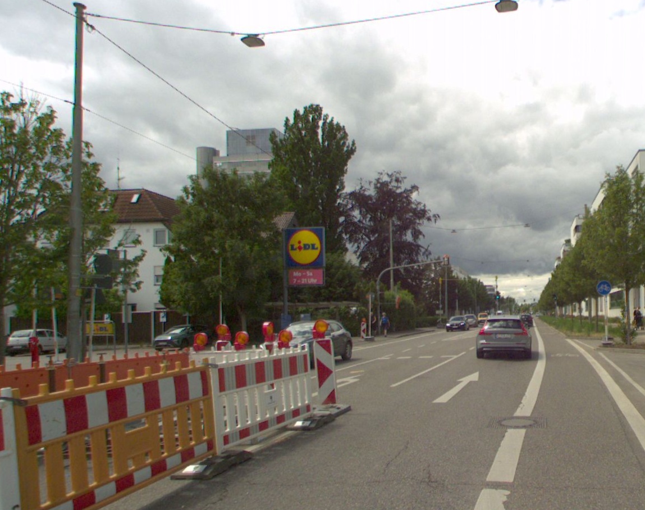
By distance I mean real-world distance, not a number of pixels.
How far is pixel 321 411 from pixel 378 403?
1.45 metres

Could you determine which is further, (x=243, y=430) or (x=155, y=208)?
(x=155, y=208)

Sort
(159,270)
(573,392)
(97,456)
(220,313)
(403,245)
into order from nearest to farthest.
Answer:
1. (97,456)
2. (573,392)
3. (220,313)
4. (159,270)
5. (403,245)

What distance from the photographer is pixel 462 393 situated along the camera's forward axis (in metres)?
9.49

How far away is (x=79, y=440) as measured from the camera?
4527mm

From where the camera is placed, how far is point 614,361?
46.4 ft

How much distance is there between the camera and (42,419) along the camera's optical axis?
4.23 m

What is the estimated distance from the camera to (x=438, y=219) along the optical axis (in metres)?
68.0

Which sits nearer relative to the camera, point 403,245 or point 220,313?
point 220,313

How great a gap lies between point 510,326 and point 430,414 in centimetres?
956

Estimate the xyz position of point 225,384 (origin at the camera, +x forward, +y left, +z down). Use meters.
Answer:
(6.34, 0.96, 1.39)

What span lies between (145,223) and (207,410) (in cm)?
4081

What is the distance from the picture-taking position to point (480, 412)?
751 cm

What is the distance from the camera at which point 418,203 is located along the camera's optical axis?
226 feet

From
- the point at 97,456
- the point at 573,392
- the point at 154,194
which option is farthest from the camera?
the point at 154,194

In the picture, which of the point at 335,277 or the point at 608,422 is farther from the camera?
the point at 335,277

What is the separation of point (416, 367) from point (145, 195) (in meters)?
35.3

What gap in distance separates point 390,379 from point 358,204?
6081 centimetres

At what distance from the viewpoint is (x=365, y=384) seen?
12.0 metres

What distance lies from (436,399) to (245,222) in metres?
26.4

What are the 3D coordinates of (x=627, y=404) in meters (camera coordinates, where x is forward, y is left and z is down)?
(7.43, -4.68, 2.27)

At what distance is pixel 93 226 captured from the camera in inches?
853

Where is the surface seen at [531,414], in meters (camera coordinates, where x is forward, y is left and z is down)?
(7.11, -2.91, 2.22)
